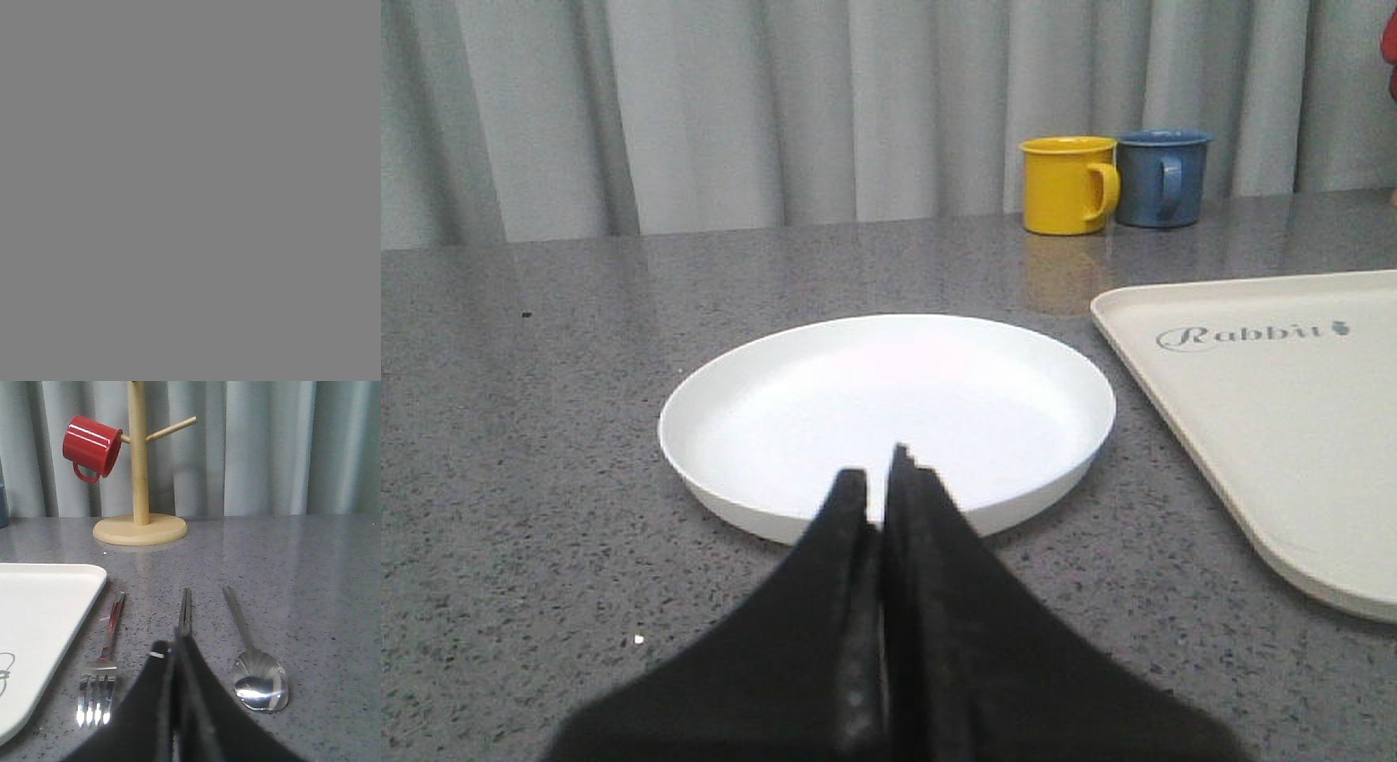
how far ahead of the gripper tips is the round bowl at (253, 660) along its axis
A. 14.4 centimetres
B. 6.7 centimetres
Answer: A
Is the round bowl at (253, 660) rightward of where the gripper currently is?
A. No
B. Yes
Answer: B
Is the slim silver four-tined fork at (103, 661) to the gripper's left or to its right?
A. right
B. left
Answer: B
